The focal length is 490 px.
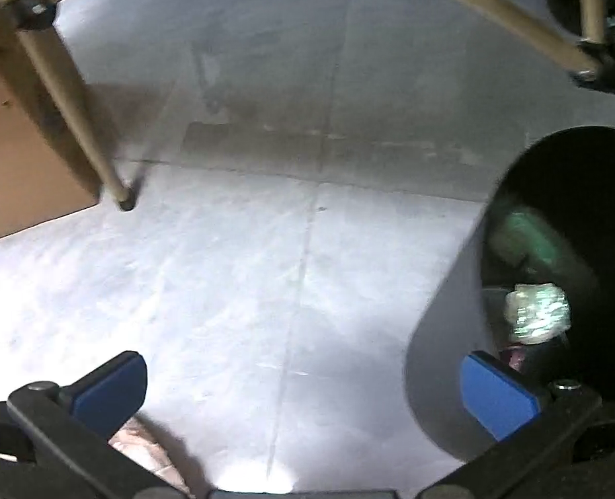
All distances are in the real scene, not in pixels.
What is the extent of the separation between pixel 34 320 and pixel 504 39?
0.773 metres

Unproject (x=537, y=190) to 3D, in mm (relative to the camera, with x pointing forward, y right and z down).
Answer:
(329, 166, -42)

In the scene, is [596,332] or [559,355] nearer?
[596,332]

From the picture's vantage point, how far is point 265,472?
18.05 inches

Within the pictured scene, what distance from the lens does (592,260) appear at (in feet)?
1.296

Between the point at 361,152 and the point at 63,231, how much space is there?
387 mm

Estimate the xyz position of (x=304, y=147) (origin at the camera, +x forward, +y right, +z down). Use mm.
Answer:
(604, -4, -126)

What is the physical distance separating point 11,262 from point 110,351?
0.629 feet

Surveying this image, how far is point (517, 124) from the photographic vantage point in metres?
0.615

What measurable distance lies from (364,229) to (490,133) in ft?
0.739

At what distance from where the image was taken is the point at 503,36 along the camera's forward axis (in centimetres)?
68.2

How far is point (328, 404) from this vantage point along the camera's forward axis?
485mm

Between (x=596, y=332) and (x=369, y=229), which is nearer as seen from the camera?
(x=596, y=332)

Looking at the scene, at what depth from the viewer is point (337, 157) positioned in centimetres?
59.8

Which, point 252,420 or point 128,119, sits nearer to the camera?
point 252,420

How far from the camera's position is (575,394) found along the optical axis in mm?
87

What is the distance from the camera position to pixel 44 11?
286 mm

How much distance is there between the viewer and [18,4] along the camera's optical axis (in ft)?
0.910

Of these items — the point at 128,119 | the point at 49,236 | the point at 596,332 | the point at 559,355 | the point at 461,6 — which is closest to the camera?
the point at 596,332

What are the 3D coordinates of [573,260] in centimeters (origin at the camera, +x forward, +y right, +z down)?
(41.6, 24.9, 1.2)

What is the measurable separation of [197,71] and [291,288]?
350mm

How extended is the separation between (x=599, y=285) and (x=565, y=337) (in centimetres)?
10.9

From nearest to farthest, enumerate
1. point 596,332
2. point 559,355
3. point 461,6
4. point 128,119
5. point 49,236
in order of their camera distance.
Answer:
point 596,332 → point 559,355 → point 49,236 → point 128,119 → point 461,6
